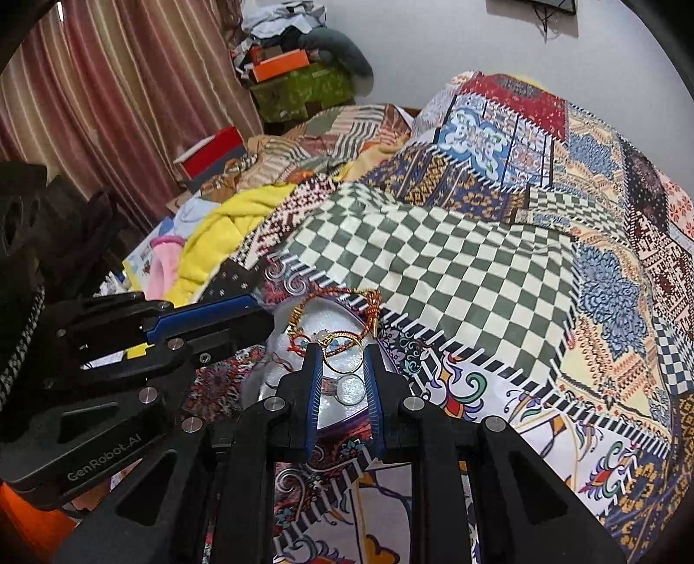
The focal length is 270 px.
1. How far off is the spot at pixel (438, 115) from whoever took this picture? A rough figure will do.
16 inches.
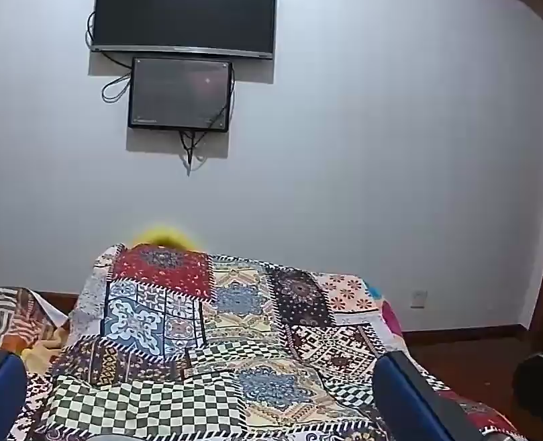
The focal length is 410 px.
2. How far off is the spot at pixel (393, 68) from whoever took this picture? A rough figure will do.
69 inches.
